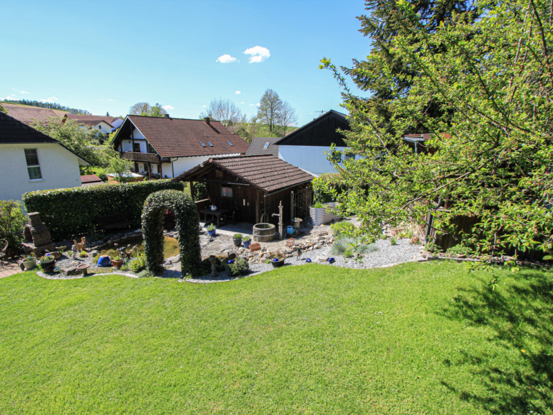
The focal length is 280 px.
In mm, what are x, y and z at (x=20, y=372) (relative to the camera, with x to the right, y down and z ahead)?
(-4672, 3003, 4896)

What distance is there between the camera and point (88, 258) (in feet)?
34.4

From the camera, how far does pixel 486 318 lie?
5.53m

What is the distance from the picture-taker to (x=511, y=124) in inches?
134

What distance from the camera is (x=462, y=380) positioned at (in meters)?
4.45

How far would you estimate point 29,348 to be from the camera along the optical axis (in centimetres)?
546

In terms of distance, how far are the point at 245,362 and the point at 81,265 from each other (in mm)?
7571

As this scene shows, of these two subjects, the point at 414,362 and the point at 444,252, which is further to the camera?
the point at 444,252

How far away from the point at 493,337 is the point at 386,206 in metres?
3.45

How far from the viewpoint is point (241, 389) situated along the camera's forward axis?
4493 mm

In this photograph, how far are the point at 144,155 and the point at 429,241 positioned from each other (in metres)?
28.2

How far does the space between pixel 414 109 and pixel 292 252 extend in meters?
6.77

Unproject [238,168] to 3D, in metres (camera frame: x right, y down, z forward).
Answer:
(-1.91, -1.97, 13.85)

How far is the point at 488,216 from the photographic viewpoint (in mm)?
3494

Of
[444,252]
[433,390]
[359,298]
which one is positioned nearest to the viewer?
[433,390]

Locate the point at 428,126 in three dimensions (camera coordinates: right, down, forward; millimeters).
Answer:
(2786, -1485, 5183)

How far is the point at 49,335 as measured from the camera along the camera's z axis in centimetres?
586

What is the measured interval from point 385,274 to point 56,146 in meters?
18.8

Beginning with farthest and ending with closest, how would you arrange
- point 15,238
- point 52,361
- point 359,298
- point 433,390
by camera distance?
point 15,238 → point 359,298 → point 52,361 → point 433,390

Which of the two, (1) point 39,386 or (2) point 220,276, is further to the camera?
(2) point 220,276

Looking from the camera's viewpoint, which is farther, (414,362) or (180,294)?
(180,294)

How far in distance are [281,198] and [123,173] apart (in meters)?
17.8

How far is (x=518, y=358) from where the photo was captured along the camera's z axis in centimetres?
468
